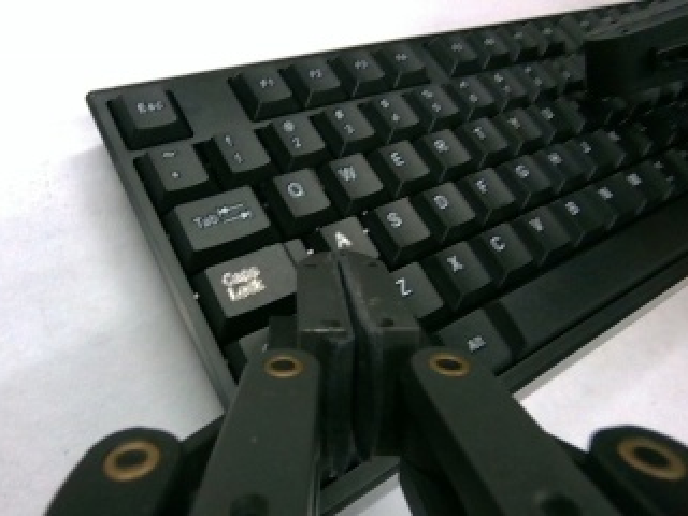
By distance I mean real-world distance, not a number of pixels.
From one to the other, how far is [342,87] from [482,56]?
0.072 m

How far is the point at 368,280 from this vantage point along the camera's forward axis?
8.9 cm

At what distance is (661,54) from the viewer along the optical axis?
17.6cm

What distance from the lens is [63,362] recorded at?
0.108 meters

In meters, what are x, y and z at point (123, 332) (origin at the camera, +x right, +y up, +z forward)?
(-0.058, -0.019, 0.117)

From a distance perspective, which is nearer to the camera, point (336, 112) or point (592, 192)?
point (336, 112)

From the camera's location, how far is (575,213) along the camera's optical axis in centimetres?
16.4

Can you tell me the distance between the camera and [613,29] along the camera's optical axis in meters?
0.183

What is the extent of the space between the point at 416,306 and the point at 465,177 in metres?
0.053

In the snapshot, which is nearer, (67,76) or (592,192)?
(67,76)

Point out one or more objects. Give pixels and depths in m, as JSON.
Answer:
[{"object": "keyboard", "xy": [491, 181], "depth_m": 0.157}]

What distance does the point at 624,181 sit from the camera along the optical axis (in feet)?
0.595

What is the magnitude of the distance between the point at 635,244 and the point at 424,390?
13.7 cm

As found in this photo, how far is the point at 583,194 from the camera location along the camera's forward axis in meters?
0.172

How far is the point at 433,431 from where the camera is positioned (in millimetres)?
62

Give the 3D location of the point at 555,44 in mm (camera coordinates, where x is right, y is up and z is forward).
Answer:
(93, 95, 215)

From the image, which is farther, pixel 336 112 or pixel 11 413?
pixel 336 112

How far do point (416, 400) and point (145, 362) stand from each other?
0.078 meters
